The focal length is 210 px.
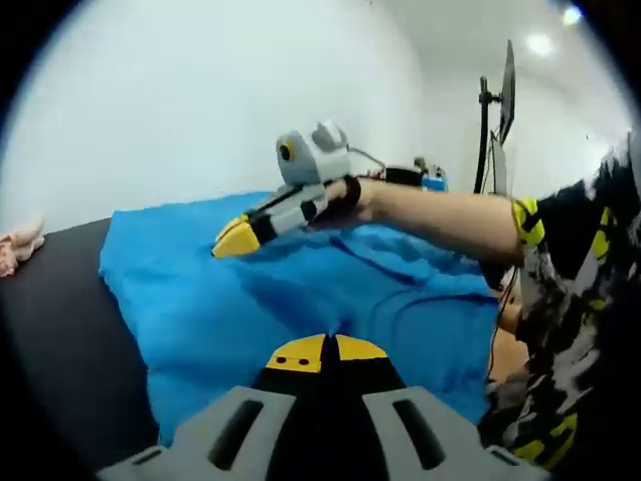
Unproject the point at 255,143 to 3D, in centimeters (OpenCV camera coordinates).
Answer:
(-22.2, -32.8, 64.3)

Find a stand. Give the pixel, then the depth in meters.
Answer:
(483, 135), 0.646 meters

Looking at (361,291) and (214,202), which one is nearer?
(361,291)

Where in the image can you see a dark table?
(59,331)

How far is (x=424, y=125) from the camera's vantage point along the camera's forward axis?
1.87m

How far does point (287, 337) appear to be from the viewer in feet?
0.42

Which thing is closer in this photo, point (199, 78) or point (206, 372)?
point (206, 372)

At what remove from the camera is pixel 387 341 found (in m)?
0.13

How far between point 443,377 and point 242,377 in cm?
11.8

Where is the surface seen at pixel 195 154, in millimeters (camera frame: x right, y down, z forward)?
(-363, -249, 505)

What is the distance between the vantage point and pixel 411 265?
253 mm

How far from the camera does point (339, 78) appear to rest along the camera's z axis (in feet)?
2.66

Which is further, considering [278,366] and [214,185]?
[214,185]

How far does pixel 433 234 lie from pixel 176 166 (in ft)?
2.05

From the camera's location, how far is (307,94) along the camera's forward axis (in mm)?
719

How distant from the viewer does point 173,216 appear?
0.36 metres

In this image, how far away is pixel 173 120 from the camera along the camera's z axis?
411mm

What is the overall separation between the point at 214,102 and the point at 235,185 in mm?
290

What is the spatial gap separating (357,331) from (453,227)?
0.584 ft
